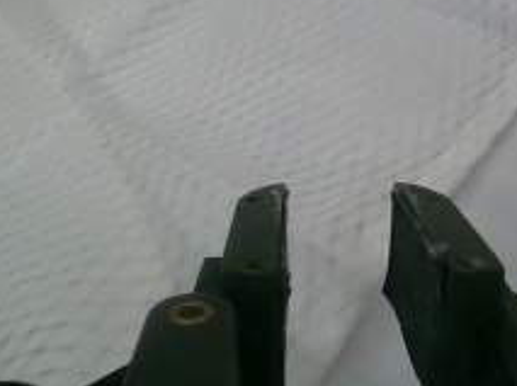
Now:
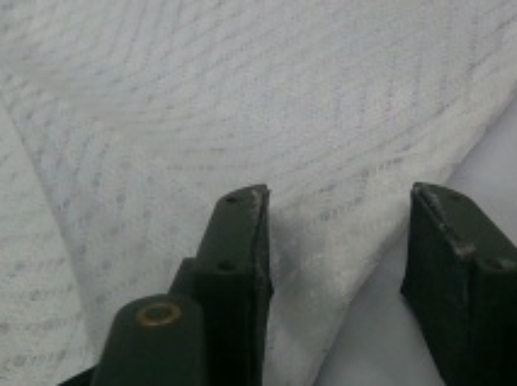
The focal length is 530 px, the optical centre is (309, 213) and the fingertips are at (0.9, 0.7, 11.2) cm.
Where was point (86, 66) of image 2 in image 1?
[161, 117]
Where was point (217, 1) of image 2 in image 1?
[264, 73]
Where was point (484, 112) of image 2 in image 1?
[470, 157]
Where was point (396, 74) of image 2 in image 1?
[404, 128]
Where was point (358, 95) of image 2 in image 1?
[374, 143]
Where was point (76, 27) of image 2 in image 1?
[151, 90]
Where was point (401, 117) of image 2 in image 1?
[408, 160]
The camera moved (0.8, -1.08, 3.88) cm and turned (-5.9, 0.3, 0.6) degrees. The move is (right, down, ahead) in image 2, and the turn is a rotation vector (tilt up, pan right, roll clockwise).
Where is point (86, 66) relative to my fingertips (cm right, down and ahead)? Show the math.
Match in image 1: (161, 117)
Lens distortion: small
With the camera's turn undone = (161, 117) rotated by (5.9, -0.3, -0.6) degrees = (153, 61)
Shift in x = 153 - 86 = 67 px
Pixels from centre = 153 - 309 = -156 px
Depth = (focal length · move right - pixels from centre · move ahead) / shift = (530 · 0.8 - (-156) · 3.88) / 67 = (424 - (-605.28)) / 67 = 1029.28 / 67 = 15.4 cm
Right of the camera = (x - centre x) · depth / focal length = (86 - 309) · 15.4 / 530 = -6.5 cm
Down from the camera = (y - centre y) · depth / focal length = (66 - 213) · 15.4 / 530 = -4.3 cm
From the fingertips = (right, down, depth) - fingertips = (-6.5, -4.3, 15.4) - (0.9, 0.7, 11.2) = (-7.4, -5.0, 4.2) cm
Would closing now pinch that exact spot? no
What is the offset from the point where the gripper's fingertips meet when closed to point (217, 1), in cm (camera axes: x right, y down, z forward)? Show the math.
Match in image 1: (264, 73)
Lens distortion: small
With the camera's turn undone = (264, 73) rotated by (5.9, -0.3, -0.6) degrees = (258, 13)
Shift in x = 258 - 217 = 41 px
Pixels from centre = 258 - 309 = -51 px
Depth = (focal length · move right - pixels from centre · move ahead) / shift = (530 · 0.8 - (-51) · 3.88) / 41 = (424 - (-197.88)) / 41 = 621.88 / 41 = 15.2 cm
Right of the camera = (x - centre x) · depth / focal length = (217 - 309) · 15.2 / 530 = -2.6 cm
Down from the camera = (y - centre y) · depth / focal length = (1 - 213) · 15.2 / 530 = -6.1 cm
From the fingertips = (right, down, depth) - fingertips = (-2.6, -6.1, 15.2) - (0.9, 0.7, 11.2) = (-3.5, -6.8, 4.0) cm
Would closing now pinch that exact spot? no
